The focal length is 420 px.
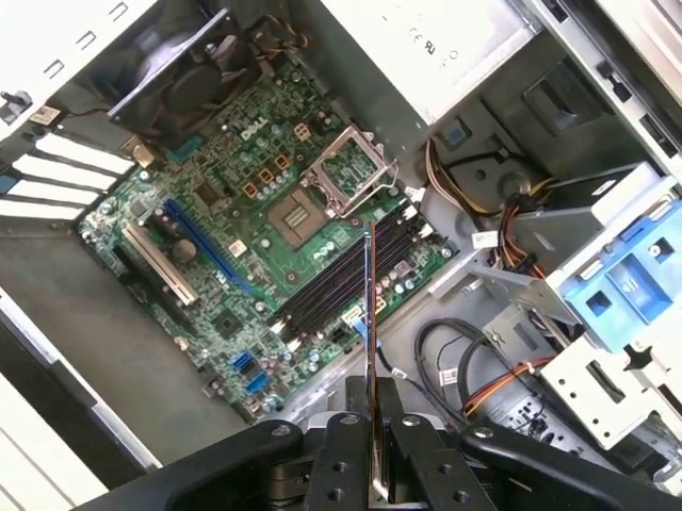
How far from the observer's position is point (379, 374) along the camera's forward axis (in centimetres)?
39.3

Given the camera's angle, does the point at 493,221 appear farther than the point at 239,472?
Yes

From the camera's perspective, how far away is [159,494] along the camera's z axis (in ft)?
0.268

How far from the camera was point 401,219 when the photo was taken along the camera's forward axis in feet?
1.192

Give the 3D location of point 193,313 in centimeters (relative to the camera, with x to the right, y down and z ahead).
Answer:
(-13.3, 4.8, 37.6)

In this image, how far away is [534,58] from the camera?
0.258 m

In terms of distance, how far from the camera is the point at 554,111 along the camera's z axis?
0.758ft

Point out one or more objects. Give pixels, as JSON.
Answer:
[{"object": "ram", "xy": [370, 320]}]

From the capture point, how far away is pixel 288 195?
37.1 cm

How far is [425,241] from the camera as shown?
1.228ft

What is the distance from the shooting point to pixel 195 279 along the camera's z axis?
1.240 ft

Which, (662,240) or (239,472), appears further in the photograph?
(662,240)

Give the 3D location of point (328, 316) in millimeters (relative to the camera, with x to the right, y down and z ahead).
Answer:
(-12, 50, 373)

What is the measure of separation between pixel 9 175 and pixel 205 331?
0.191 metres

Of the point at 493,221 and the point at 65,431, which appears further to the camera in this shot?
the point at 493,221

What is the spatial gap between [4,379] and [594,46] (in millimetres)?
356

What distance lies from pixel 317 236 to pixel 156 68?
18.7cm

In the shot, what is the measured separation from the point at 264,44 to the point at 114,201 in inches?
7.52
